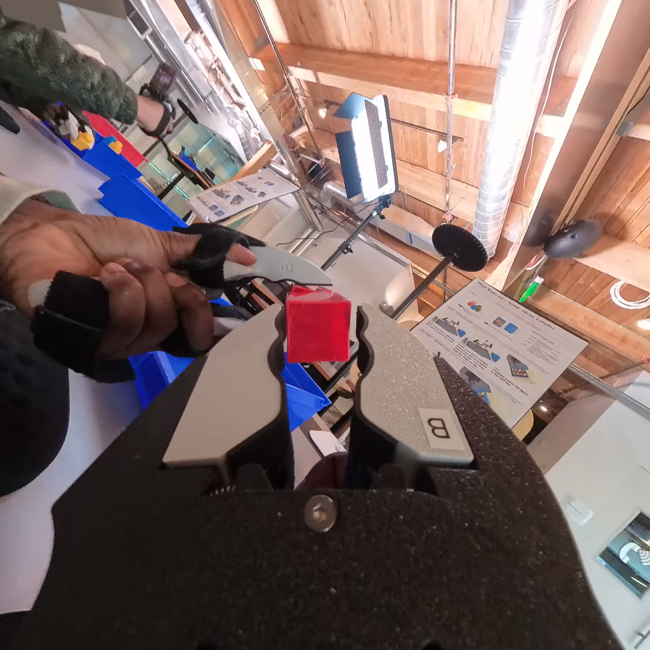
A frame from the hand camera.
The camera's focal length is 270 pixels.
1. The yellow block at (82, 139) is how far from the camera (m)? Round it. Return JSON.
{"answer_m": 0.94}
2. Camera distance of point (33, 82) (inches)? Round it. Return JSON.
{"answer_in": 24}
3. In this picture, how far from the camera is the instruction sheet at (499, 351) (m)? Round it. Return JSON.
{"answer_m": 0.62}
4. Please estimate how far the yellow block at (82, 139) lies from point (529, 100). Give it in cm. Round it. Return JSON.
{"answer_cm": 228}
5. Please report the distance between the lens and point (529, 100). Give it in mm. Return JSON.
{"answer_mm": 1626}
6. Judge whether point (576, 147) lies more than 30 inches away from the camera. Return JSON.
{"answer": true}
